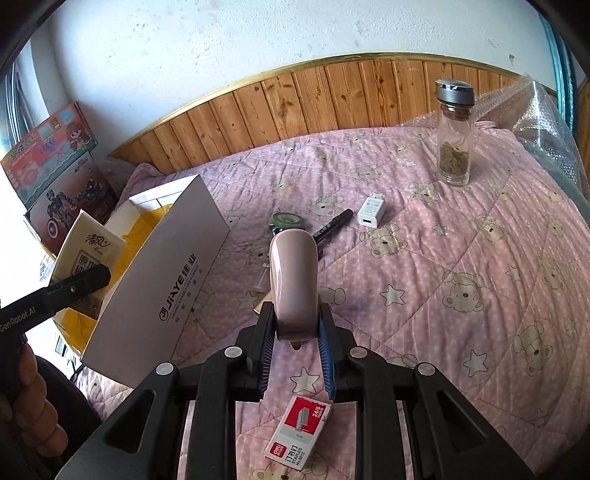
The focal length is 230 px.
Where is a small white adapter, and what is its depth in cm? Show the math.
Location: (369, 215)
Endpoints: (361, 207), (382, 217)
Span in pixels = √((382 − 361)² + (217 − 207)²) = 23 px
Physical span ≈ 3.2 cm
Depth = focal length × physical span ÷ span in pixels = 230 × 3.2 ÷ 23 = 32.0 cm
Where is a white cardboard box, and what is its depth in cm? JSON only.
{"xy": [144, 314], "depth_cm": 21.1}
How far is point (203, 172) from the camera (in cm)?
65.2
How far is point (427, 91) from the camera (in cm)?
42.8
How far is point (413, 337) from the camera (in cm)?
19.1
